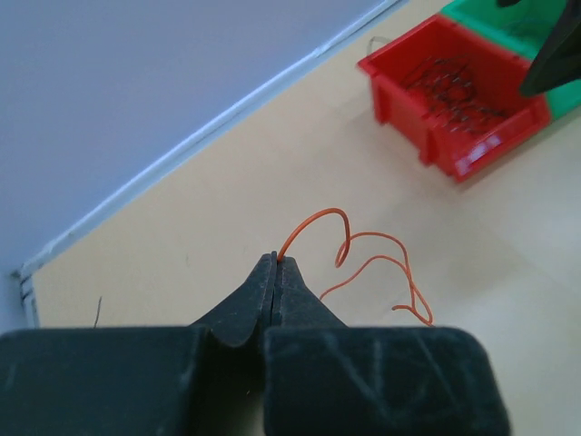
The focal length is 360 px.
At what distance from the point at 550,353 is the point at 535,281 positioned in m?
0.064

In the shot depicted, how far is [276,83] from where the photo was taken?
58.4 cm

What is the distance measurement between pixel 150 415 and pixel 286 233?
0.400 meters

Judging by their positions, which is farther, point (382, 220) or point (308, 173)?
point (308, 173)

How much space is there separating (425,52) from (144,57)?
0.361 metres

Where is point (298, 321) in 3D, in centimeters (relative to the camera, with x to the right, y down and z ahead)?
(0.1, 2.2, 7.9)

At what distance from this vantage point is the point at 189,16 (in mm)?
459

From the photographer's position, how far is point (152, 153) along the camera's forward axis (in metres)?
0.561

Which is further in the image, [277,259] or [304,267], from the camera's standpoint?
[304,267]

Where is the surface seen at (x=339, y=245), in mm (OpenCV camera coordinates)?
(53, 25, 401)

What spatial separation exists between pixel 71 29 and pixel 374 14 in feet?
1.480

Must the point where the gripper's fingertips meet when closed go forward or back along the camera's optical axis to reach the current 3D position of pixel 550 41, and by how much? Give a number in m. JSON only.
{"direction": "forward", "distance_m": 0.058}

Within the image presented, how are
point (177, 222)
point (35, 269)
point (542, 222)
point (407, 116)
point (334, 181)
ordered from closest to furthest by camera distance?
point (542, 222), point (407, 116), point (334, 181), point (177, 222), point (35, 269)

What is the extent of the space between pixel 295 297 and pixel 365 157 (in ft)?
1.241

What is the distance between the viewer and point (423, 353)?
3.2 cm

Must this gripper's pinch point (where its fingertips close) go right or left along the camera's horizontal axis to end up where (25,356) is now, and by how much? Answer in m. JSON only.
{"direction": "left", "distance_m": 0.019}

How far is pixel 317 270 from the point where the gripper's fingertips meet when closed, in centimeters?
25.0

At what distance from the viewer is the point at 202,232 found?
0.468 meters

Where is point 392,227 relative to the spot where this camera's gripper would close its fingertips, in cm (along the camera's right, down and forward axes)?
(11.6, -1.1, 24.3)

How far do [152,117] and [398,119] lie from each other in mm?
349

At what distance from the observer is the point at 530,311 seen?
315 mm

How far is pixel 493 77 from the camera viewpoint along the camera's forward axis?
1.285 feet

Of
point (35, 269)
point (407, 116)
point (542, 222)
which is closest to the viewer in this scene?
point (542, 222)

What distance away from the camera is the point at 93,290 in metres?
0.477

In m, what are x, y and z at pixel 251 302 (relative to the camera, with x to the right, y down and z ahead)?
(-0.011, 0.021, 0.093)

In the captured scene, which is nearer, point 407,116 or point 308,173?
point 407,116

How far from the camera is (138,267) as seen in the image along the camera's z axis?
47.2 cm
